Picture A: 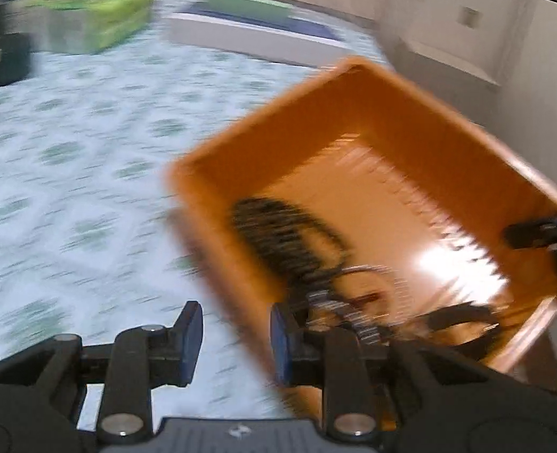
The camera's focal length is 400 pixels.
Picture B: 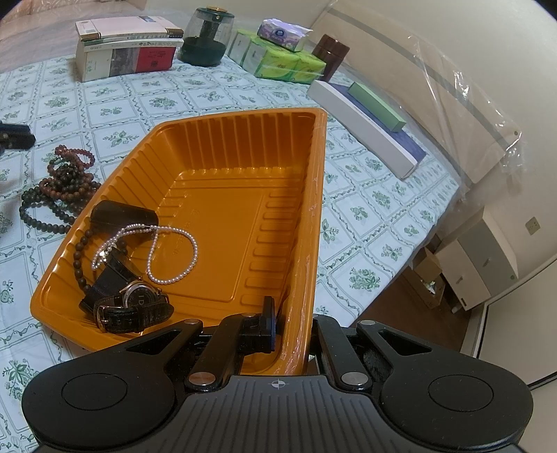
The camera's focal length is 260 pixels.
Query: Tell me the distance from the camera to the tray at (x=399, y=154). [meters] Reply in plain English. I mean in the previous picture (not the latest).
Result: The camera sees the tray at (x=399, y=154) at a depth of 0.327 m.
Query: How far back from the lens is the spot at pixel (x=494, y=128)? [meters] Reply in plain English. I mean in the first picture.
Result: The depth of the spot at pixel (x=494, y=128) is 1.702 m.
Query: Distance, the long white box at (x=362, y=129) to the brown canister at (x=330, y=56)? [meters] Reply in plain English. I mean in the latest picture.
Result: The estimated distance from the brown canister at (x=330, y=56) to the long white box at (x=362, y=129) is 0.384 m.
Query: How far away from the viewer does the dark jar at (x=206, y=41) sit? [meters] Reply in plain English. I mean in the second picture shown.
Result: From where the picture was taken, the dark jar at (x=206, y=41) is about 0.499 m away.
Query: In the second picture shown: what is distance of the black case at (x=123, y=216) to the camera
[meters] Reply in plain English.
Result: Along the camera's viewing axis, the black case at (x=123, y=216) is 0.210 m out.
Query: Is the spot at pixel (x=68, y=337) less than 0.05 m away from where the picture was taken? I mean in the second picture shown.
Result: Nope
